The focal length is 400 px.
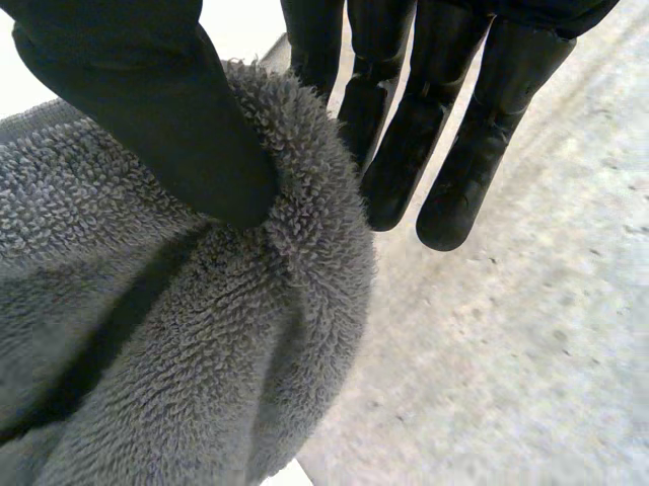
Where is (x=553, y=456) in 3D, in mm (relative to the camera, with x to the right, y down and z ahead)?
(284, 265, 483)

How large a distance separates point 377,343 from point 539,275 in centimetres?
24.9

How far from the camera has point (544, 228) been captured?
0.556m

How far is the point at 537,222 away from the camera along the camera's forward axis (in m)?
0.561

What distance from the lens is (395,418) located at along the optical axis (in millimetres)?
572

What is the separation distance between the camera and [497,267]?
56.9 centimetres

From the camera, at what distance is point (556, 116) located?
588mm

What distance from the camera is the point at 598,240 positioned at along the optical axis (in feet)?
1.716

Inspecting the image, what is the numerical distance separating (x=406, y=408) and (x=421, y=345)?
91mm

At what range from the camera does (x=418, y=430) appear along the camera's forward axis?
0.555 m

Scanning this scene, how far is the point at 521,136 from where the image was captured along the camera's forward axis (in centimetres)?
60.3

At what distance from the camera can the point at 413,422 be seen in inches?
22.08

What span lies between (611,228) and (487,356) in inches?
9.28

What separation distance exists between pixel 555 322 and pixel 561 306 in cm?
2.3

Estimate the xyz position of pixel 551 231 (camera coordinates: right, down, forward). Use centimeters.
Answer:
(32.0, -1.2, 55.1)

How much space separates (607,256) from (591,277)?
0.034 metres

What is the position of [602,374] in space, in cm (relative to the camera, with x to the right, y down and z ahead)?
(34.5, 16.5, 48.4)

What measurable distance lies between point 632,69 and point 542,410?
49.0 cm
